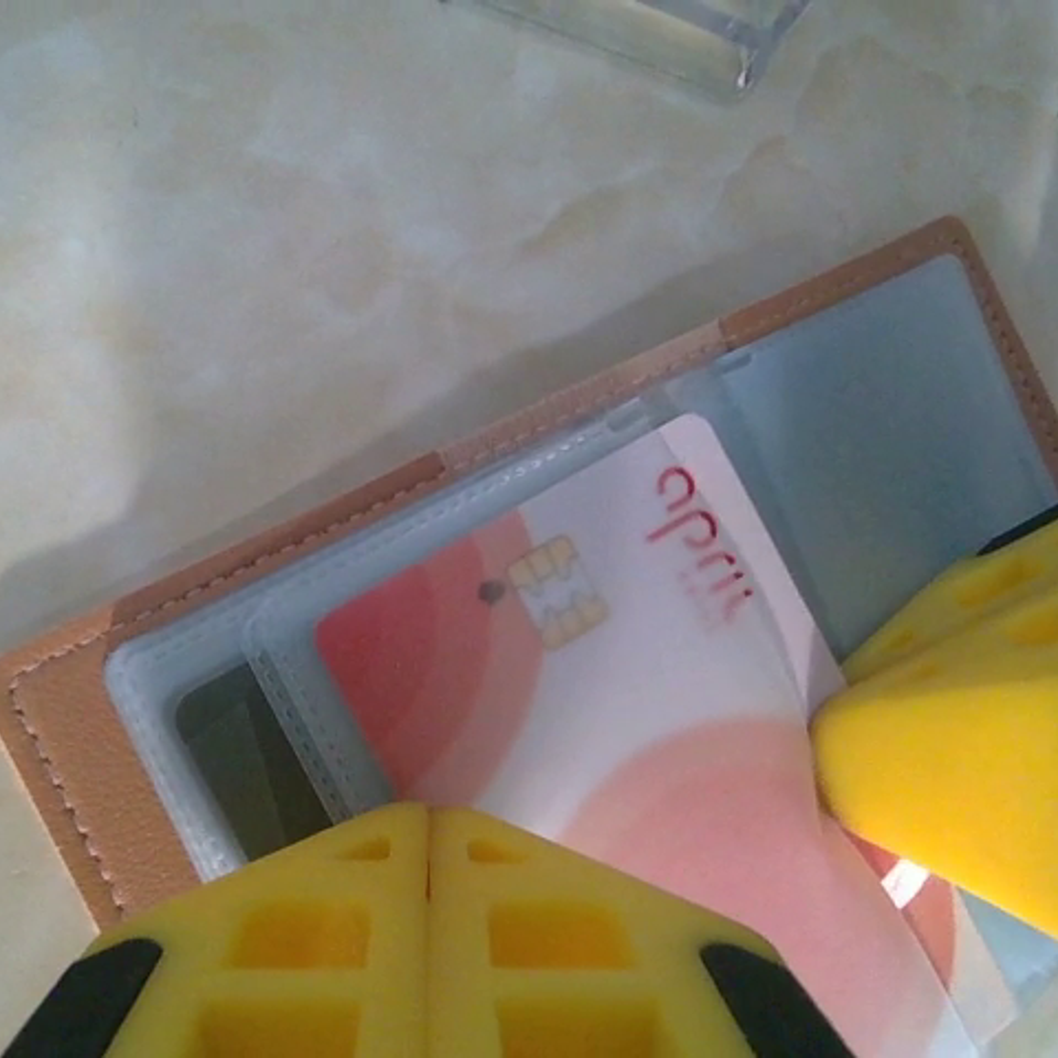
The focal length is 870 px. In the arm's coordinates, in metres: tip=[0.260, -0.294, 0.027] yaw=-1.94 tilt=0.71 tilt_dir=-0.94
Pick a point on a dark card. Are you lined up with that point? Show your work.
Dark card: at (243, 761)
Where the gripper would land, going straight down: (377, 827)
Error right in the image ≈ -0.019 m
Error up in the image ≈ 0.010 m
Image right, in the arm's axes = (cos(yaw), sin(yaw)) = (cos(-1.94), sin(-1.94)) = (-0.361, -0.933)
Image up, in the arm's axes = (-sin(yaw), cos(yaw)) = (0.933, -0.361)
Move = error right * image right + error up * image up = -0.019 * (-0.361, -0.933) + 0.010 * (0.933, -0.361) = (0.016, 0.014) m
New position = tip + move = (0.260, -0.294) + (0.016, 0.014) = (0.276, -0.280) m
Length of the move = sqrt(0.016^2 + 0.014^2) = 0.021 m
Lined up (within 0.02 m)? 0.021 >= 0.02, so no
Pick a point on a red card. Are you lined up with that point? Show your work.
Red card: at (613, 728)
Where the gripper would land, going straight down: (377, 827)
Error right in the image ≈ 0.022 m
Error up in the image ≈ 0.013 m
Image right, in the arm's axes = (cos(yaw), sin(yaw)) = (cos(-1.94), sin(-1.94)) = (-0.361, -0.933)
Image up, in the arm's axes = (-sin(yaw), cos(yaw)) = (0.933, -0.361)
Move = error right * image right + error up * image up = 0.022 * (-0.361, -0.933) + 0.013 * (0.933, -0.361) = (0.004, -0.025) m
New position = tip + move = (0.260, -0.294) + (0.004, -0.025) = (0.264, -0.319) m
Length of the move = sqrt(0.004^2 + (-0.025)^2) = 0.025 m
Lined up (within 0.02 m)? 0.025 >= 0.02, so no
